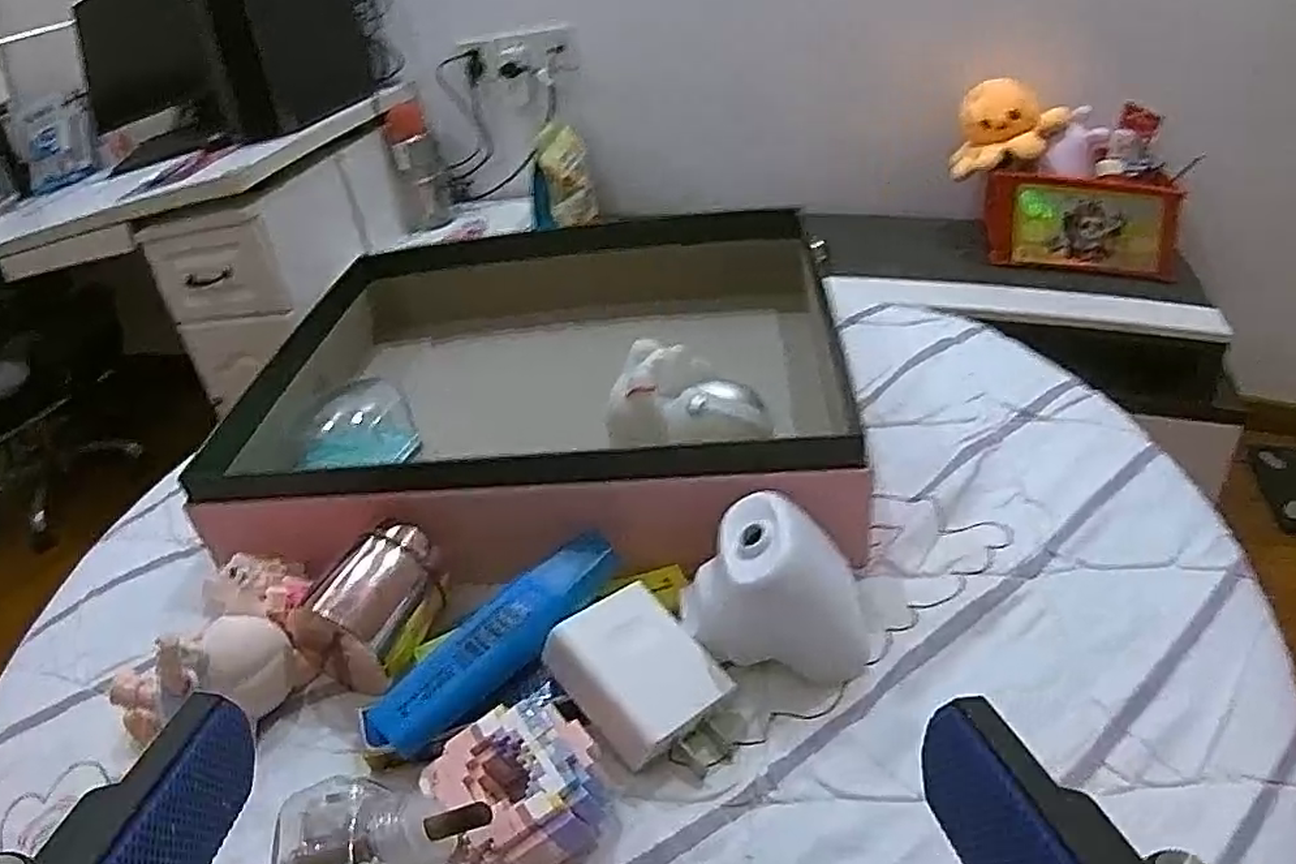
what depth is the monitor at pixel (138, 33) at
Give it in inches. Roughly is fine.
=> 55
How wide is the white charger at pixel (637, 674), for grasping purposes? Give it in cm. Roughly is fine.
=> 5
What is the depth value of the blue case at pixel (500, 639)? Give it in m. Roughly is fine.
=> 0.26
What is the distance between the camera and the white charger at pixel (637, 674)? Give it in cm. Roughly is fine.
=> 24
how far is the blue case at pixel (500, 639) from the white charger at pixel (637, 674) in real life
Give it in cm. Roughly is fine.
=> 5
